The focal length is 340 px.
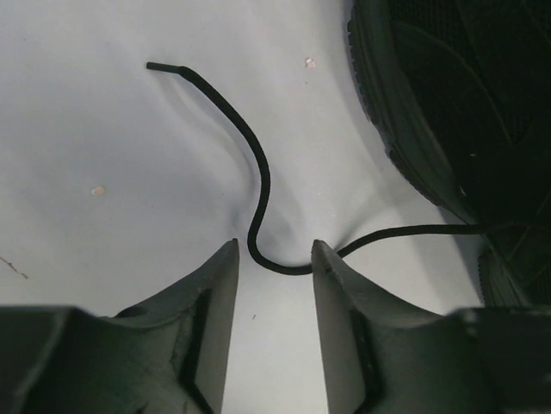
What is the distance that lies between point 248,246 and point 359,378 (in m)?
0.109

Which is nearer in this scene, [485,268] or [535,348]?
[535,348]

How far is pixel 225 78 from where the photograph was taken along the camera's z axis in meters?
0.141

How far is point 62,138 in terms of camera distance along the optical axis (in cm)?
14.2

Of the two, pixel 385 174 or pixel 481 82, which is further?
pixel 385 174

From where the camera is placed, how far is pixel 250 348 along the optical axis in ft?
0.628

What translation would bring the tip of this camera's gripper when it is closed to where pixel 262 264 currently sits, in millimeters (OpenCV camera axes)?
(-6, 10, 22)

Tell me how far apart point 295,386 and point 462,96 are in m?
0.181

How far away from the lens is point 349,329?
0.072 m

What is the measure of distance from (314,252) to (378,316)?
0.071m

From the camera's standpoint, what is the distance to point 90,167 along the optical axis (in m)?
0.148

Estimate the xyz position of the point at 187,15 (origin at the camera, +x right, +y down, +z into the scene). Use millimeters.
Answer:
(-36, -76, 132)

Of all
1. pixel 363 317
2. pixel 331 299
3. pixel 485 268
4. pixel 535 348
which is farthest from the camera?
pixel 485 268

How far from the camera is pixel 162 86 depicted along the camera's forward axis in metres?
0.140

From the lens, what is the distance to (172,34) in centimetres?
13.3

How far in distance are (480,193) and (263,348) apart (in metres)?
0.137

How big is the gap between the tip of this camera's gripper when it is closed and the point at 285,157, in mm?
42

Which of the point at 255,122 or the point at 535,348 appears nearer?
the point at 535,348

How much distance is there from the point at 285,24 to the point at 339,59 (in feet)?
0.088

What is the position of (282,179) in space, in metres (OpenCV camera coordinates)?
(0.002, -0.014, 0.159)

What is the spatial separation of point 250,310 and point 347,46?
13.8 cm

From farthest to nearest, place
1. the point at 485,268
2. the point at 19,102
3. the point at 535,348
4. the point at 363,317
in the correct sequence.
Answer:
the point at 485,268, the point at 19,102, the point at 363,317, the point at 535,348

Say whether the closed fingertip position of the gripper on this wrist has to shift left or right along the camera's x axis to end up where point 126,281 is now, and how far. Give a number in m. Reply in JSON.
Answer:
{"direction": "left", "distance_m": 0.075}

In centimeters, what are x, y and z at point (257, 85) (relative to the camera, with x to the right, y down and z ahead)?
(-0.9, -5.3, 14.4)

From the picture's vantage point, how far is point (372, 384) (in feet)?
0.203

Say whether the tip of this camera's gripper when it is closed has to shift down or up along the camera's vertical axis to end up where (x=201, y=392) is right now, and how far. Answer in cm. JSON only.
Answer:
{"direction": "down", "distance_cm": 2.4}

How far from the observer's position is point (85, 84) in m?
0.136
